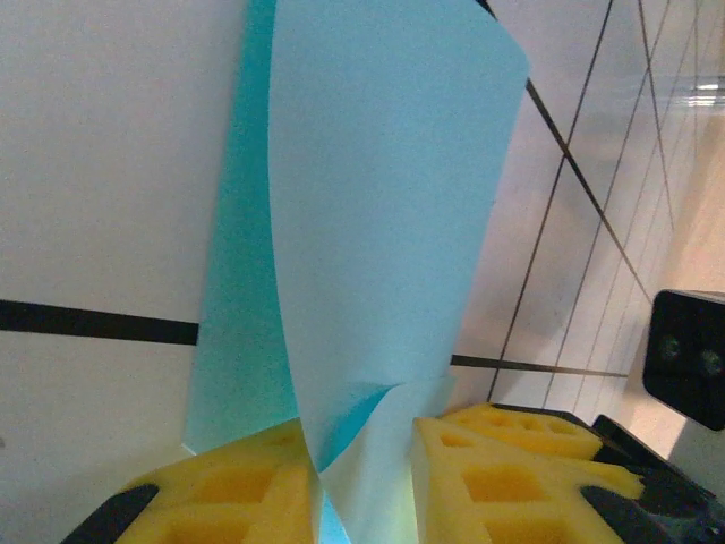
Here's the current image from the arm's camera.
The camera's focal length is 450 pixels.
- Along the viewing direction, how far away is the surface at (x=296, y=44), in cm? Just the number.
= 7.9
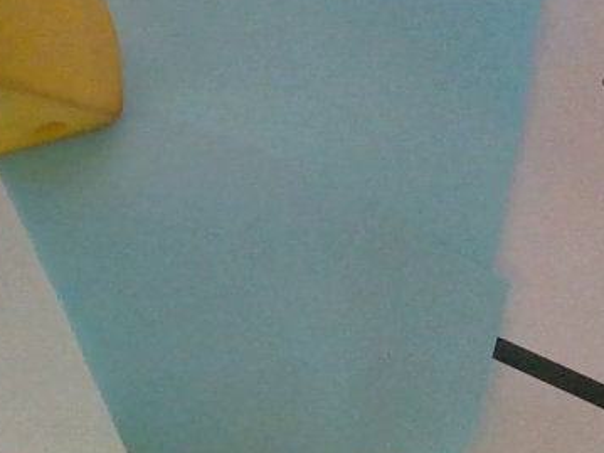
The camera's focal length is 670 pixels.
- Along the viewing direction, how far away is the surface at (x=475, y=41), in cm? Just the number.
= 13.8
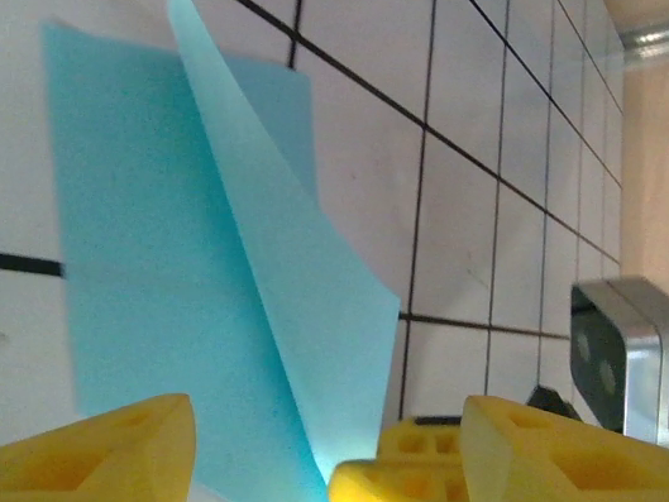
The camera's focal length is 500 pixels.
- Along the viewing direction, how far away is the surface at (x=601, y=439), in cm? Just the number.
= 7.4
